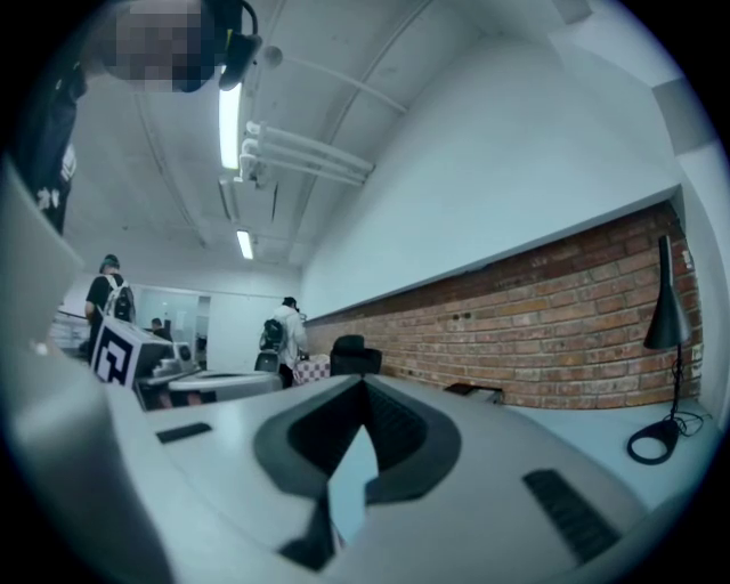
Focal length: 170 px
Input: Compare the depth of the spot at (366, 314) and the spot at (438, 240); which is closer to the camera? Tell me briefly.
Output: Pretty sure it's the spot at (438, 240).
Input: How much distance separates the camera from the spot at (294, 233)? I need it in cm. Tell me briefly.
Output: I'd estimate 314 cm.
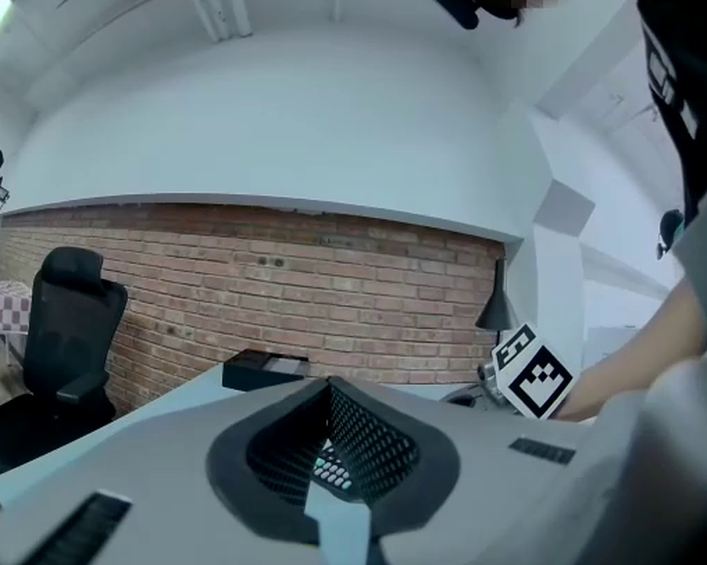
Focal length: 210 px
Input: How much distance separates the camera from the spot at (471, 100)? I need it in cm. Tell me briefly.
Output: I'd estimate 90 cm.
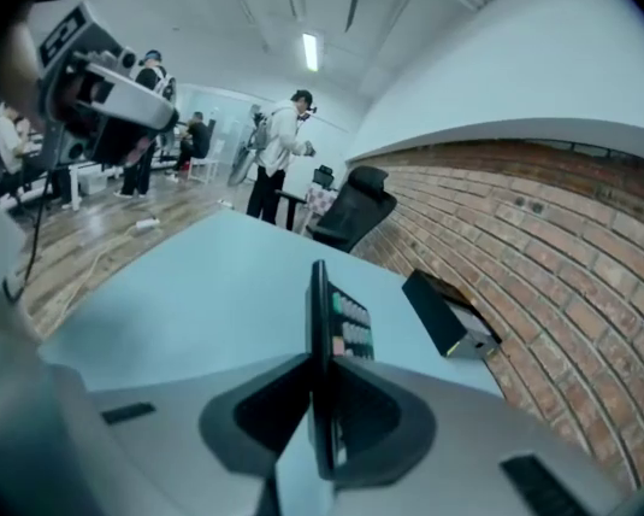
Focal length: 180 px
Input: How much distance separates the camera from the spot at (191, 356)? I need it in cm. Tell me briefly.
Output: I'd estimate 16 cm.
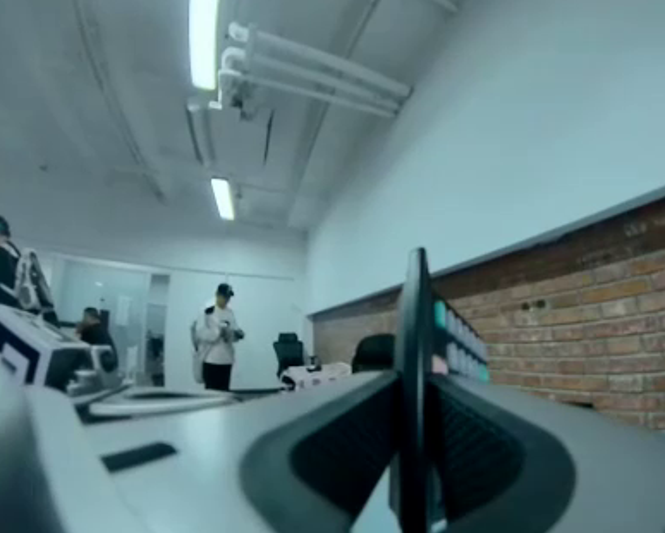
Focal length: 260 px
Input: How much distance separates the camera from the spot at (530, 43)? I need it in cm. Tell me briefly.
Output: I'd estimate 60 cm.
